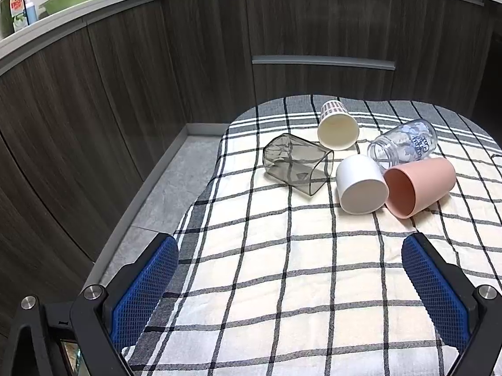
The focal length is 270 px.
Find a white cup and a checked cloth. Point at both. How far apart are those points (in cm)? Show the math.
White cup: pixel (359, 186), depth ≈ 34.3 cm
Checked cloth: pixel (293, 300), depth ≈ 27.9 cm
Difference in the image plane ≈ 15.2 cm
Depth difference = 34.3 - 27.9 = 6.4 cm
Straight-line distance = √(difference in the image plane² + depth difference²) = √(15.2² + 6.4²) = 16.5 cm
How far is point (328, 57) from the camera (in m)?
1.037
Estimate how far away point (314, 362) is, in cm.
21.9
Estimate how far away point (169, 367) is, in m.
0.205
